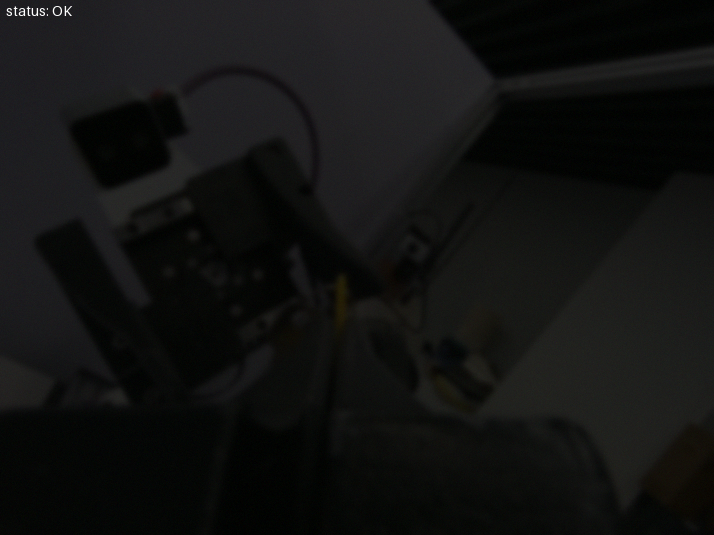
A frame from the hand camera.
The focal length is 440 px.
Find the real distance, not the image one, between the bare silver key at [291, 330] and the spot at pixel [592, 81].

64.4 centimetres or so.

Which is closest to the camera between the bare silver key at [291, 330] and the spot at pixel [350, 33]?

The bare silver key at [291, 330], I think.

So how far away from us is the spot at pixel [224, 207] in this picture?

24.4 centimetres or so.

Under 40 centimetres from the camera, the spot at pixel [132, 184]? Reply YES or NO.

YES

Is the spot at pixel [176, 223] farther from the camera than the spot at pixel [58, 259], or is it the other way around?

The spot at pixel [176, 223], by depth.

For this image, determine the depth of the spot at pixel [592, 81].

About 65.0 centimetres from the camera.

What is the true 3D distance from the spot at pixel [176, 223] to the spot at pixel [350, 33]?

Somewhere around 64.8 centimetres.

